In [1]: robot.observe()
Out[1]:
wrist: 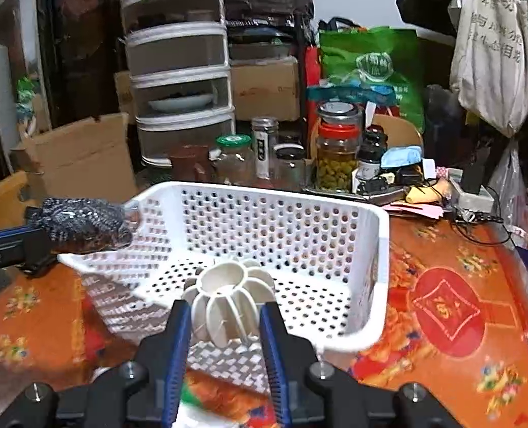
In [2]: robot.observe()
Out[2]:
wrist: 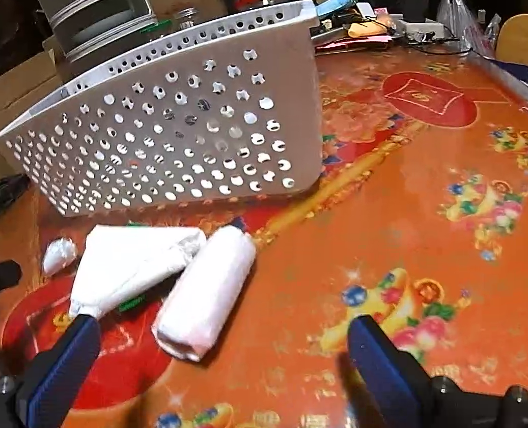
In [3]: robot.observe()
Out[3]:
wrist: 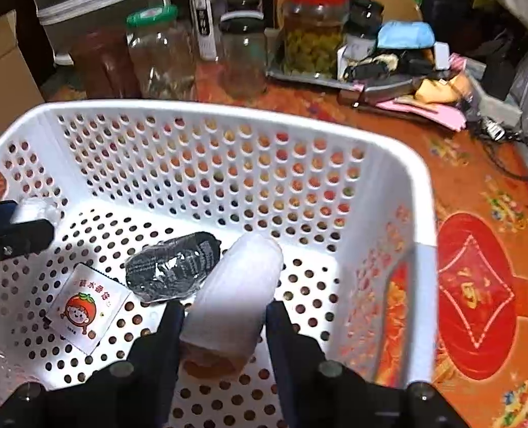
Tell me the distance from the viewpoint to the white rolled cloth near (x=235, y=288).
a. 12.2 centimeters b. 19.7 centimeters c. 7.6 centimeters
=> a
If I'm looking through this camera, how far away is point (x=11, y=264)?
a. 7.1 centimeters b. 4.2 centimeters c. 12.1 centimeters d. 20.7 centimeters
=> d
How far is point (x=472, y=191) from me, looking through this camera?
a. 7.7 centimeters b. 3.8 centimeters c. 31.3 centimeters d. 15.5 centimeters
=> c
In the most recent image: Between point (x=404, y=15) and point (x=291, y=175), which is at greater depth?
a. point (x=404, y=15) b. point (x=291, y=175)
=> a
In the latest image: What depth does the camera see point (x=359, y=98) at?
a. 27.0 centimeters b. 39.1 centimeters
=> b
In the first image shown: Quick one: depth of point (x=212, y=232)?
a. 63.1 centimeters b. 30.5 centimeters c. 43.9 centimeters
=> c
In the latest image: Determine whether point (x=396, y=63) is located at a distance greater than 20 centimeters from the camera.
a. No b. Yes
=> b
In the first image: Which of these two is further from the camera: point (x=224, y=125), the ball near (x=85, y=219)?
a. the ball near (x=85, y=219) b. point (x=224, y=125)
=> b
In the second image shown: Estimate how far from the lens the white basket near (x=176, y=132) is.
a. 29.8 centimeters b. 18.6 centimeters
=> b
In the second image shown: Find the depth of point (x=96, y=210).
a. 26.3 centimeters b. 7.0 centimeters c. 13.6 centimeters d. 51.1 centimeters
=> a
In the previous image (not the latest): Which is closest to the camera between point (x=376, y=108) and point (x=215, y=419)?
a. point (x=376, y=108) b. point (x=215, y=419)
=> b
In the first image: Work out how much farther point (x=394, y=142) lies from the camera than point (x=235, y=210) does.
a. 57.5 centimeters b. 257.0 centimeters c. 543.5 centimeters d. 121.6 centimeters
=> a
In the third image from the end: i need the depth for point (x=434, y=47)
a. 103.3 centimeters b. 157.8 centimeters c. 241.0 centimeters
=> a
